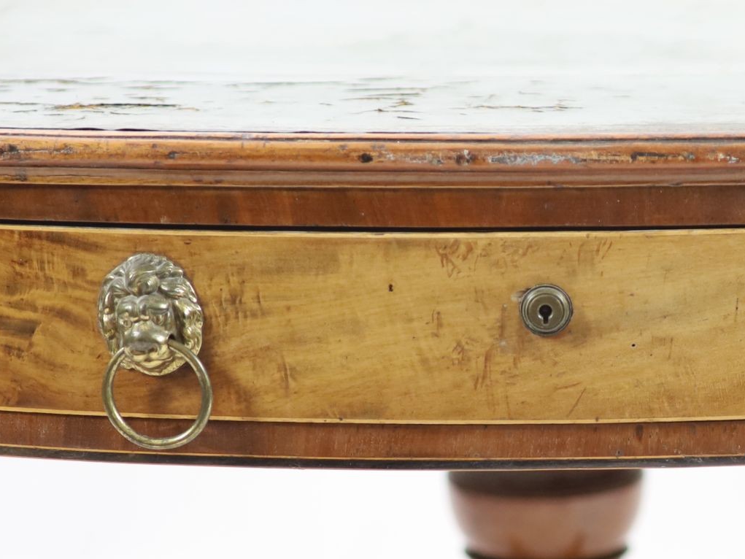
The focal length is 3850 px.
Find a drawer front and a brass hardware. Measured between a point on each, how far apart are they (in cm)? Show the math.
Drawer front: pixel (611, 344), depth ≈ 127.4 cm
Brass hardware: pixel (154, 336), depth ≈ 127.0 cm
Gap across the image ≈ 15.1 cm
Depth gap = 127.4 - 127.0 = 0.4 cm
Distance = √(gap across the image² + depth gap²) = √(15.1² + 0.4²) = 15.1 cm
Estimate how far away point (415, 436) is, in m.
1.291
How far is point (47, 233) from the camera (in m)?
1.273
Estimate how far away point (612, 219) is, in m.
1.258
